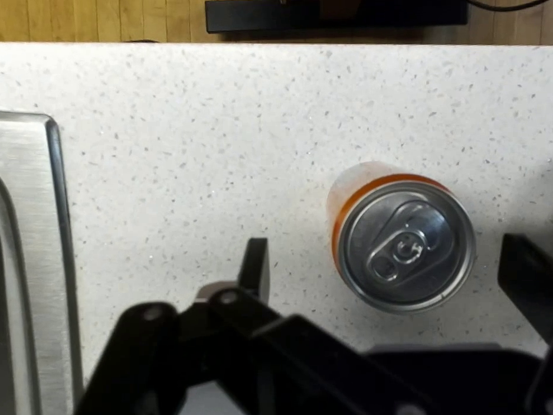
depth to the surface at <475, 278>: 270 mm
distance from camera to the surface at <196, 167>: 276 mm
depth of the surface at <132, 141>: 278 mm
